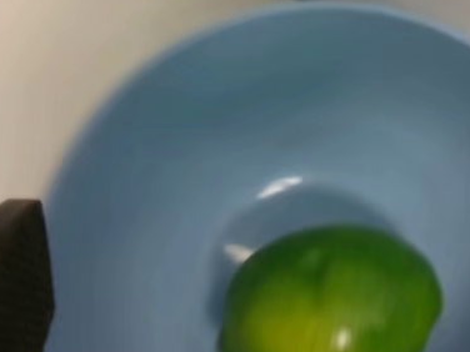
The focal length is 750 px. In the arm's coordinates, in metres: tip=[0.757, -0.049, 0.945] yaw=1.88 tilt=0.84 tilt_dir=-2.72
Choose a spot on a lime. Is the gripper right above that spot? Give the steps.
Lime: pixel (330, 295)
Going straight down, the gripper lands at: (367, 343)
Offset right in the picture: about -0.011 m
Offset up in the picture: about 0.014 m
Picture right, in the arm's axes = (cos(yaw), sin(yaw)) = (cos(1.88), sin(1.88)) = (-0.304, 0.953)
Picture up, in the arm's axes = (-sin(yaw), cos(yaw)) = (-0.953, -0.304)
Move = offset right * picture right + offset up * picture up = -0.011 * (-0.304, 0.953) + 0.014 * (-0.953, -0.304) = (-0.010, -0.015) m
Target = tip + move = (0.757, -0.049) + (-0.010, -0.015) = (0.747, -0.064) m
Length of the move = sqrt((-0.010)^2 + (-0.015)^2) = 0.018 m
Lined up (within 0.02 m)? 0.018 < 0.02, so yes
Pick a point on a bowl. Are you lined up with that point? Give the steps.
Bowl: pixel (153, 139)
Going straight down, the gripper lands at: (367, 343)
Offset right in the picture: about -0.081 m
Offset up in the picture: about 0.078 m
Picture right, in the arm's axes = (cos(yaw), sin(yaw)) = (cos(1.88), sin(1.88)) = (-0.304, 0.953)
Picture up, in the arm's axes = (-sin(yaw), cos(yaw)) = (-0.953, -0.304)
Move = offset right * picture right + offset up * picture up = -0.081 * (-0.304, 0.953) + 0.078 * (-0.953, -0.304) = (-0.050, -0.101) m
Target = tip + move = (0.757, -0.049) + (-0.050, -0.101) = (0.707, -0.150) m
Length of the move = sqrt((-0.050)^2 + (-0.101)^2) = 0.113 m
Lined up (within 0.02 m)? 0.113 >= 0.02, so no
